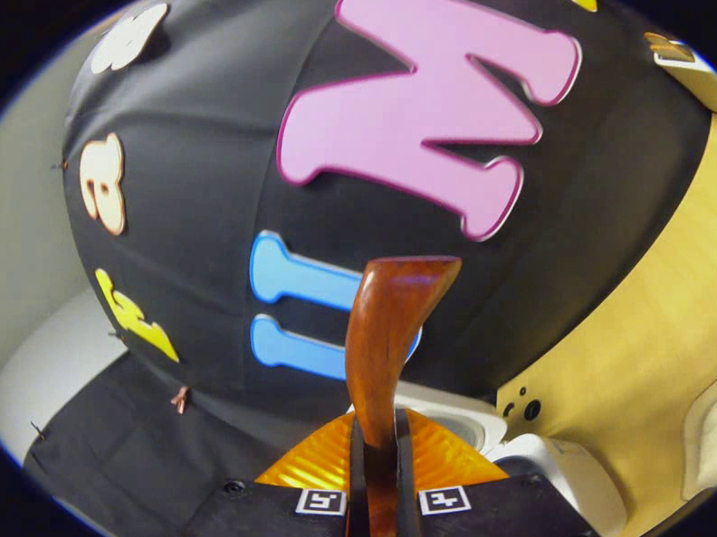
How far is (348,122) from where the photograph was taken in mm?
286

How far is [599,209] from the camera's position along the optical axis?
30.2 centimetres

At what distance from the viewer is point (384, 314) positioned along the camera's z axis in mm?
84

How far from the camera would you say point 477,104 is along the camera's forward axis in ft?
0.82

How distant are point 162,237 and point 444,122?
487mm

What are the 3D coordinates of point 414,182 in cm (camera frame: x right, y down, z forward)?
(6.3, -11.4, 31.6)

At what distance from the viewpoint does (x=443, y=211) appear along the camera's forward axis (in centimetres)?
33.3

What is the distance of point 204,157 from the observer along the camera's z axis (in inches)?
13.45

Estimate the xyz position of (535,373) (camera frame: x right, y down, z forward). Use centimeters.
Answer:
(43.7, 29.0, 57.1)

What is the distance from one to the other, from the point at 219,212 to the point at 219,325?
0.794 feet

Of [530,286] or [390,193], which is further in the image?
[530,286]

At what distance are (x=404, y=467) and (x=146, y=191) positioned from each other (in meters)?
0.56

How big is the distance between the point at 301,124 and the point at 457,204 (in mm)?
214

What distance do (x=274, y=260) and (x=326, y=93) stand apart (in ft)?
0.86

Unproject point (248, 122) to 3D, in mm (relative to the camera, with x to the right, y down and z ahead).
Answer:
(-141, -213, 305)

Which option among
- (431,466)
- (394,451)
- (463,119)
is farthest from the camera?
(463,119)

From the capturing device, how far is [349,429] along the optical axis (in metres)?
0.11

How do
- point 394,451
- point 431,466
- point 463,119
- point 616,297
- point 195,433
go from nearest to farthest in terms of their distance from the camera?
point 431,466 → point 394,451 → point 463,119 → point 616,297 → point 195,433

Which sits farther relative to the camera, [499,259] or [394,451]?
[499,259]

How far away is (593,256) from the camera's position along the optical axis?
350 mm

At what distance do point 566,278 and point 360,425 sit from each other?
443 millimetres

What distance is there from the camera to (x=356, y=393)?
0.09m
